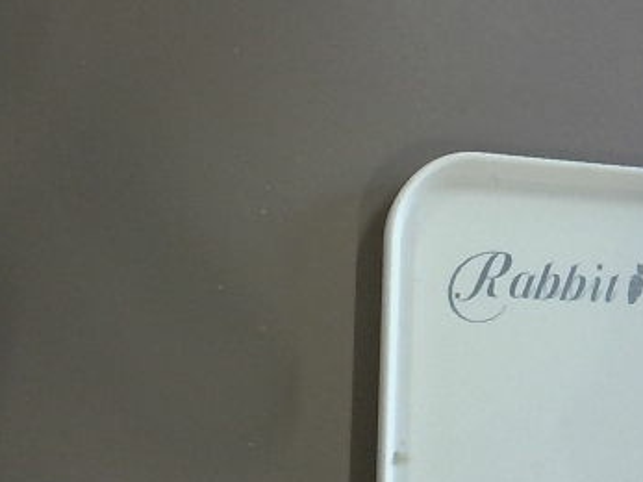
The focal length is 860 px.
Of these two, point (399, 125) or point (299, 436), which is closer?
point (299, 436)

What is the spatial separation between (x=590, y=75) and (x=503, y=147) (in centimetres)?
5.2

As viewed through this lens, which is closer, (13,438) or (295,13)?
(13,438)

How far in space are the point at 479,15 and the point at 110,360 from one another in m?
0.194

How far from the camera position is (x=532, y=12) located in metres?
0.350

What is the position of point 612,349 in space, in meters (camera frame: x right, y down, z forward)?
(0.116, 0.043, 0.341)

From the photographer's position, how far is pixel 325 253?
314 millimetres

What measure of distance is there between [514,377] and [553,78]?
0.399 ft

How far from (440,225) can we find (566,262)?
5.5 centimetres

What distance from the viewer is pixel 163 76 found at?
306mm

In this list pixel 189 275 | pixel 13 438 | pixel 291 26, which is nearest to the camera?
pixel 13 438

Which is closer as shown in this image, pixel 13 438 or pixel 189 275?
pixel 13 438

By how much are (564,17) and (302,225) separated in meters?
0.143

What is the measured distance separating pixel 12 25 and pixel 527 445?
23.9 cm

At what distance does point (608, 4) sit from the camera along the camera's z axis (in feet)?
1.181

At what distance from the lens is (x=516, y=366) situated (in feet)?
1.079

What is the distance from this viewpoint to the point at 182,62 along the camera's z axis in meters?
0.308

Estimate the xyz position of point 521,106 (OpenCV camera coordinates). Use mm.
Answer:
(80, -54, 343)

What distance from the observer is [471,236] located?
1.082ft

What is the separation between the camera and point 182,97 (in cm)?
30.7

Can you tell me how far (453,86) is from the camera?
336mm

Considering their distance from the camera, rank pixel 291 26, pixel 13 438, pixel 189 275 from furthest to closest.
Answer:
pixel 291 26 → pixel 189 275 → pixel 13 438

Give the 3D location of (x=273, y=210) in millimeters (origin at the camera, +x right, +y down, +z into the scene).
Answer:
(-17, -11, 311)
